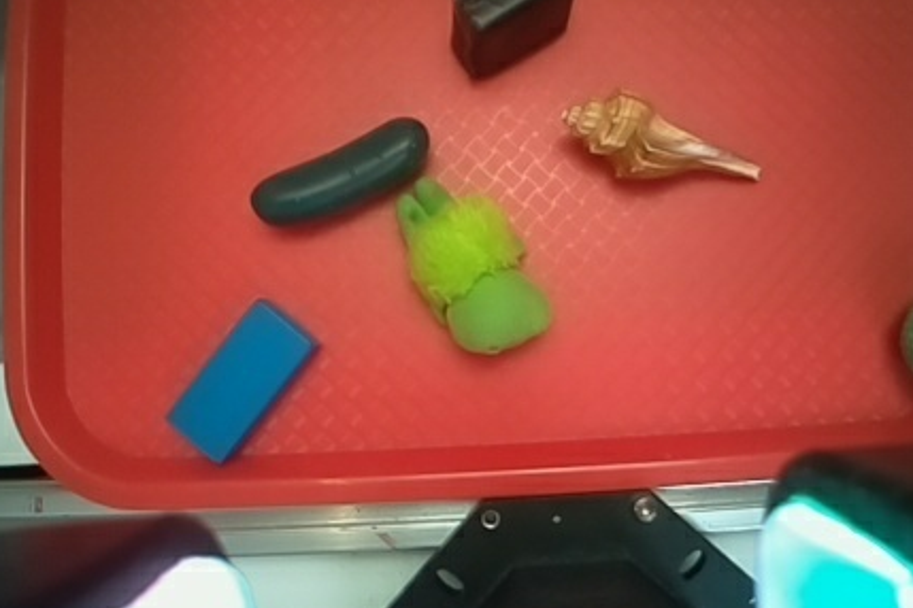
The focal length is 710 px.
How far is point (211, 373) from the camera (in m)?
0.282
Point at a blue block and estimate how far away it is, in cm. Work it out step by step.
Position in the image: (267, 347)
Opposite edges: (193, 442), (290, 319)
Size in the image = sqrt((290 - 193)^2 + (442 - 319)^2) = 157 px
True size ≈ 6.4 cm
Distance from the camera = focal length * true size / size in the image = 710 * 6.4 / 157 = 28.9 cm
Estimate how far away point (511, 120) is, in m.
0.310
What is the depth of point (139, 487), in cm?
27.3
